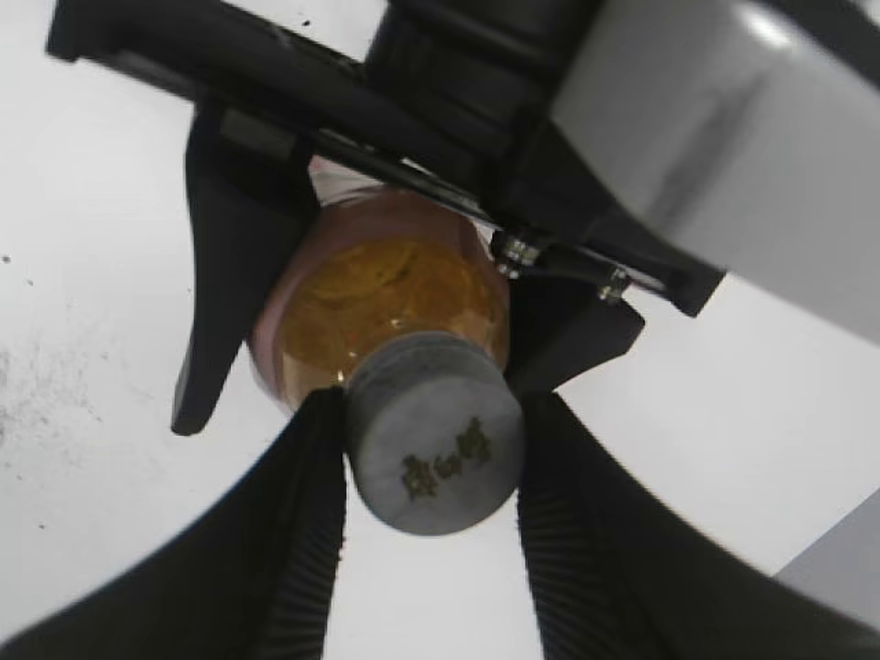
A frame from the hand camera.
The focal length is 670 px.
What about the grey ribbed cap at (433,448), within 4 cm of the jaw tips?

yes

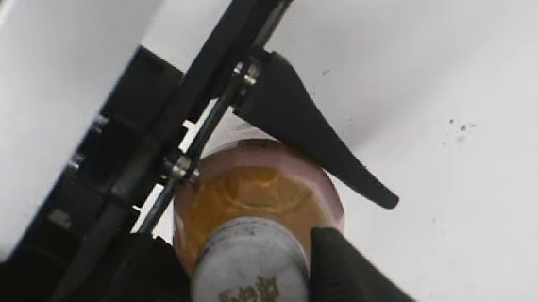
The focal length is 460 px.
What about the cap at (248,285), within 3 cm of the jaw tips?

yes

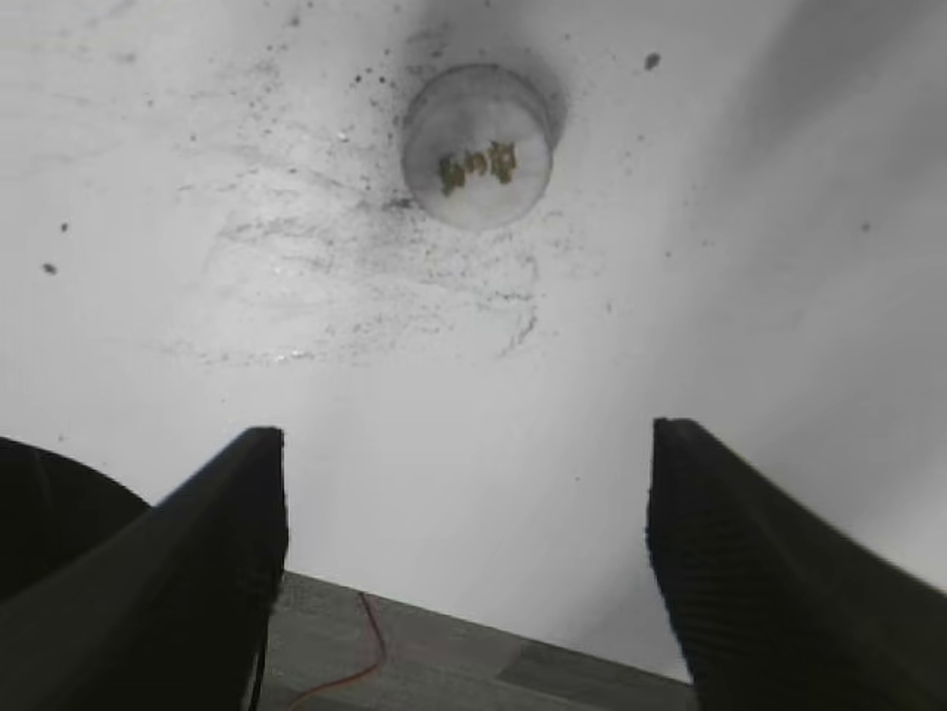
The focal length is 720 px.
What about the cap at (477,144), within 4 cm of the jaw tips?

no

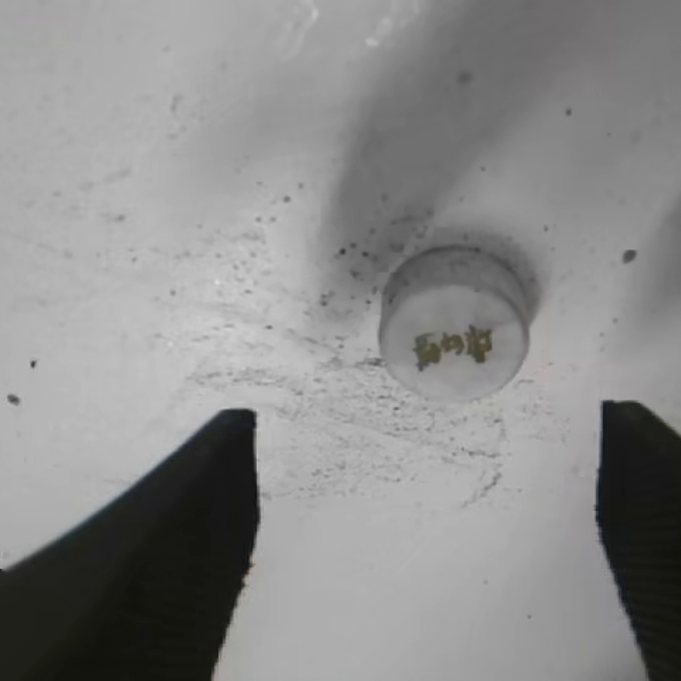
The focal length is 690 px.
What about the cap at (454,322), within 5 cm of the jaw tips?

yes

